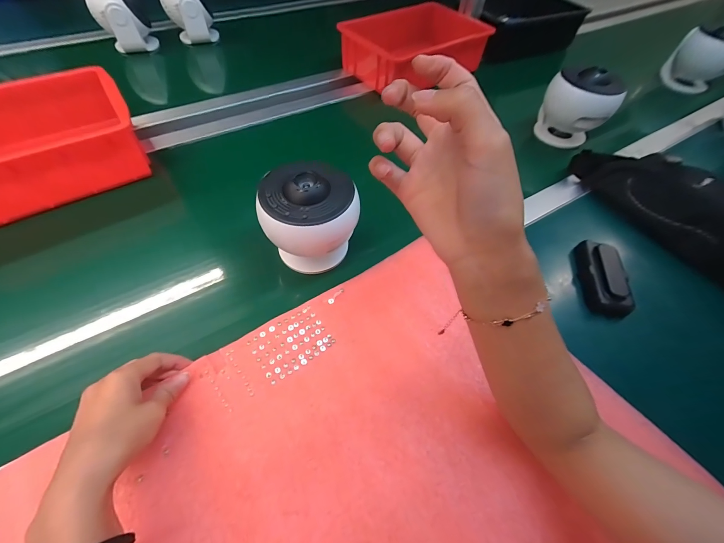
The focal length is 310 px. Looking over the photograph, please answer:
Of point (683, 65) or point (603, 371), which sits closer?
point (603, 371)

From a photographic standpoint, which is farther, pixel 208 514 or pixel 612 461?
pixel 208 514

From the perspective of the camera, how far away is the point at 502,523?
255 mm

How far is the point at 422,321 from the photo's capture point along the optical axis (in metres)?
0.350

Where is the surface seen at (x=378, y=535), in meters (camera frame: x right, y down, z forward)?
(0.014, 0.213, 0.247)

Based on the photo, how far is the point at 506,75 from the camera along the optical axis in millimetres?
868

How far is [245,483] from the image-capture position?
262 millimetres

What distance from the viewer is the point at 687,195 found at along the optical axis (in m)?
0.457

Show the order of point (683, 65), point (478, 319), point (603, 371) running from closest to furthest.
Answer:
point (478, 319) < point (603, 371) < point (683, 65)

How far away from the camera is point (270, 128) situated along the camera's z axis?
0.659 meters

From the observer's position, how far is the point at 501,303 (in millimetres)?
192

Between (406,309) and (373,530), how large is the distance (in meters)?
0.204

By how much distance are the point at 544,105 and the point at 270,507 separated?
75.4cm

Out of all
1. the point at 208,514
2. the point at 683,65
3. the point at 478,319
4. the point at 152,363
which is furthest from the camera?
the point at 683,65

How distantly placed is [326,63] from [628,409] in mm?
1141

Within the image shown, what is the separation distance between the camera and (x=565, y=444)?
228mm

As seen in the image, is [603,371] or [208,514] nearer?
[208,514]

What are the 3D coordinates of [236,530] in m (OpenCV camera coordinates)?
(-0.101, 0.208, 0.245)

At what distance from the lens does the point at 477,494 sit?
0.871ft

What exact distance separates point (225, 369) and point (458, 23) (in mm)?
900

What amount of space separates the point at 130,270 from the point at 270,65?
2.433ft

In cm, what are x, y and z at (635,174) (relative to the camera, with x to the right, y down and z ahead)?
(47.3, -16.7, 52.9)

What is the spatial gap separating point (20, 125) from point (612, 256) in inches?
35.65
